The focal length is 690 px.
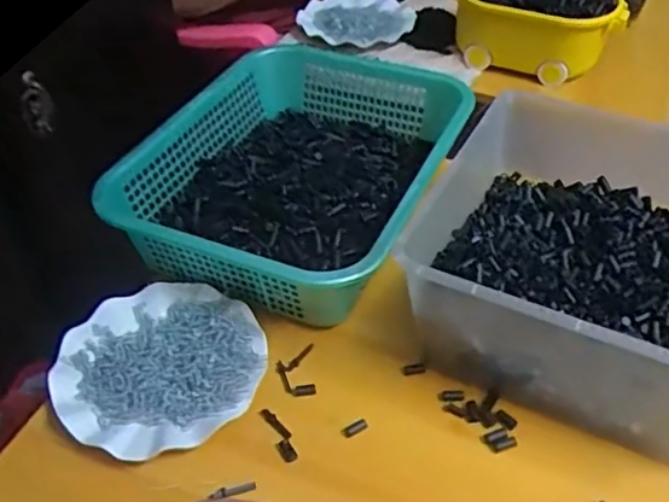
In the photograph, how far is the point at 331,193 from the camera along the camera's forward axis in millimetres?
707

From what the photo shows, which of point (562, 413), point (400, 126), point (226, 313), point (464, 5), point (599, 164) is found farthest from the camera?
point (464, 5)

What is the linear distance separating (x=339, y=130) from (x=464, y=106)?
0.521 ft

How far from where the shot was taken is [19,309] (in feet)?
3.446

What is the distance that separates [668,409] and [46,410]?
0.514 metres

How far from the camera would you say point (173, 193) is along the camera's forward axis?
2.430 ft

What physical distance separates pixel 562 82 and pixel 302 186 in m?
0.505

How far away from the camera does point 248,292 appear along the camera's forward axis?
0.652 metres

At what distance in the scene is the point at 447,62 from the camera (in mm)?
1024

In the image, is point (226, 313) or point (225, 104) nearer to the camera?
point (226, 313)

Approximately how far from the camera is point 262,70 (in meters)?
0.851

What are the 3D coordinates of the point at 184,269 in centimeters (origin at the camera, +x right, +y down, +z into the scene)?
(-14.6, 1.8, 67.1)

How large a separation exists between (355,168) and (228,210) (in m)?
0.158

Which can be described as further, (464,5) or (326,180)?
(464,5)

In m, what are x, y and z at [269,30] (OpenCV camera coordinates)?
(-0.095, -0.323, 1.009)

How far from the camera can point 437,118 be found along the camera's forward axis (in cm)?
82.9

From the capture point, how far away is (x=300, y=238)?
676 millimetres

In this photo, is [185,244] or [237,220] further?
[237,220]

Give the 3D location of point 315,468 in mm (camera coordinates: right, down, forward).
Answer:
(-15, 176, 555)

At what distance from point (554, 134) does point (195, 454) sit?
476 millimetres

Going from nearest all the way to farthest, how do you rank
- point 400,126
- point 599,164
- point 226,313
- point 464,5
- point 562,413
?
1. point 562,413
2. point 226,313
3. point 599,164
4. point 400,126
5. point 464,5

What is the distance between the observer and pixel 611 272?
65.1 cm

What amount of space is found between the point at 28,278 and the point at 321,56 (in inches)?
22.05
